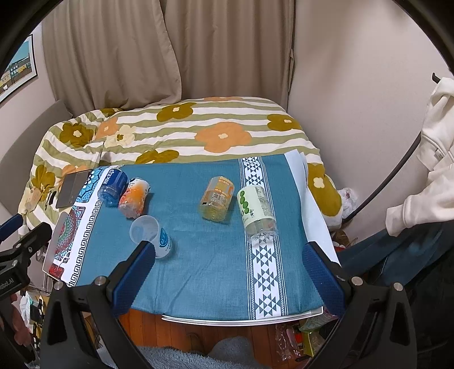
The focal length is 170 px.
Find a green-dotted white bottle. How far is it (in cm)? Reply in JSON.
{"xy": [259, 220], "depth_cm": 30.4}
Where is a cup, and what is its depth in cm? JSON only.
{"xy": [145, 228], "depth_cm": 30.0}
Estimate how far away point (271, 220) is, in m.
0.309
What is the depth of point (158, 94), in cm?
118.3
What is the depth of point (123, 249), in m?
0.322
